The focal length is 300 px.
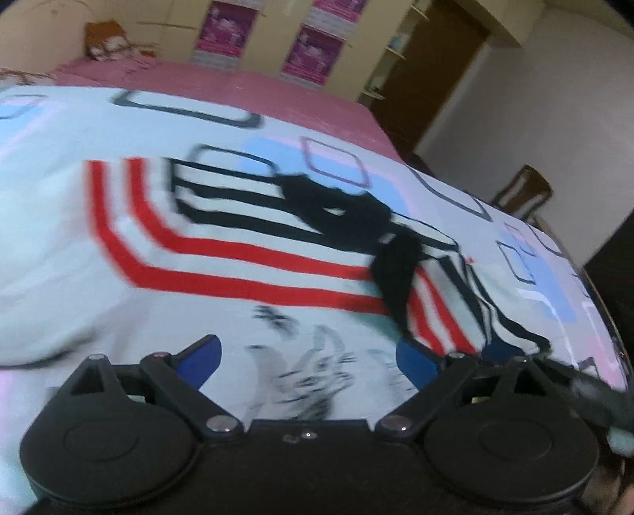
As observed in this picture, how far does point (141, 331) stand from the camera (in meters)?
0.147

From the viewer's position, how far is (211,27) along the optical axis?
1588mm

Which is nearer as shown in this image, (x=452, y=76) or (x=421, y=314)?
(x=421, y=314)

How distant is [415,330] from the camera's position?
24.0 cm

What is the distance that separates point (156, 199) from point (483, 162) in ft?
10.624

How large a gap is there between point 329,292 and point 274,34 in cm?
238.9

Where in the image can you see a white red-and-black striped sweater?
[222,254]

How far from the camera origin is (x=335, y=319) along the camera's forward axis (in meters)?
0.211

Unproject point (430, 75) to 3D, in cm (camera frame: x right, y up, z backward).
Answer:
(124.3, 202.3, -241.0)

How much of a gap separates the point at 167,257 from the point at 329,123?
1314 mm

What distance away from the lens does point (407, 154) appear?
3.101m

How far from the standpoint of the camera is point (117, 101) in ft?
0.989

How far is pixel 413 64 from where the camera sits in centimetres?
231.5

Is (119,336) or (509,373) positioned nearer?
(509,373)

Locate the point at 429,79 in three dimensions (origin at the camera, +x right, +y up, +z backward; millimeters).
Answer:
(1235, 1997, -2439)

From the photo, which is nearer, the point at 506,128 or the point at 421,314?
the point at 421,314

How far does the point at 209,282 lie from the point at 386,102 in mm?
3123

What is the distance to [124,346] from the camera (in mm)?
136
